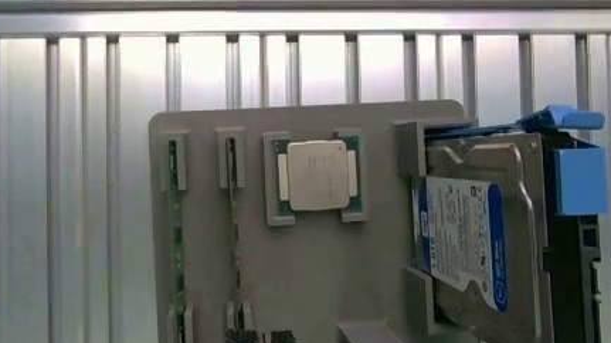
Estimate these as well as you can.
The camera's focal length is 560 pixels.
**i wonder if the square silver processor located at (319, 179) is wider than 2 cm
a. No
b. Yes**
b

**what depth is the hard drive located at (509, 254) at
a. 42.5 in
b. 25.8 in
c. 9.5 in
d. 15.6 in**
c

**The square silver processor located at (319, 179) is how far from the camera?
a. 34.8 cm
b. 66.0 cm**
a

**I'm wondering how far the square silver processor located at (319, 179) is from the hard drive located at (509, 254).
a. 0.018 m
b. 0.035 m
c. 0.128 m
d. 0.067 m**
c

